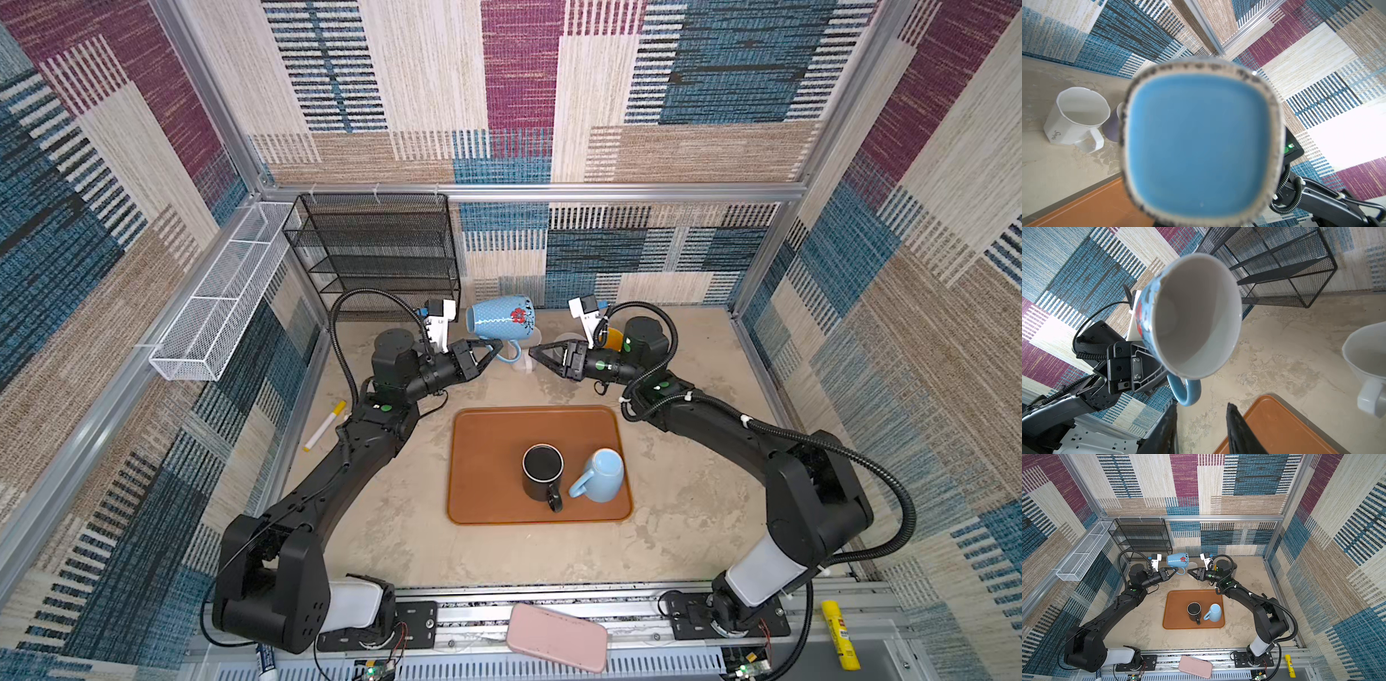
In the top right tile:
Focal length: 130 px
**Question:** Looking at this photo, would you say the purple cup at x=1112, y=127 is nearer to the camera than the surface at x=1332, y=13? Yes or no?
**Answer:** yes

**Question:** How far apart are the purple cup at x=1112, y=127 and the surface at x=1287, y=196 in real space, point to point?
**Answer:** 436 millimeters

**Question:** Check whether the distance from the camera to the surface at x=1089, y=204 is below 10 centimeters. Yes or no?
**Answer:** no

